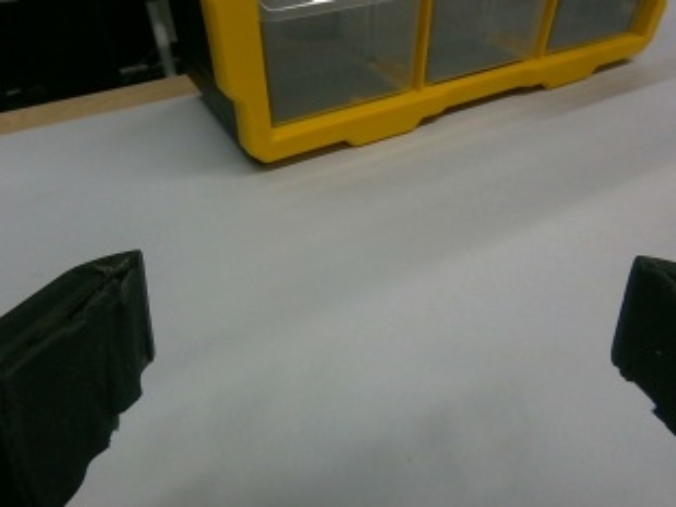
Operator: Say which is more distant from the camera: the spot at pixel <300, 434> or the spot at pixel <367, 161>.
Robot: Probably the spot at pixel <367, 161>.
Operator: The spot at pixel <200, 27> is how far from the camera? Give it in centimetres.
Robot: 28.6cm.
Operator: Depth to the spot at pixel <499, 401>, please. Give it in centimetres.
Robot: Close to 19.0cm.
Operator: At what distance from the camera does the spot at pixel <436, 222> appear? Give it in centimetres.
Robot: Approximately 27.4cm.
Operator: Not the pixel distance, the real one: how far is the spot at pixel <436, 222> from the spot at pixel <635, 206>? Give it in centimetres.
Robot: Around 12.2cm.
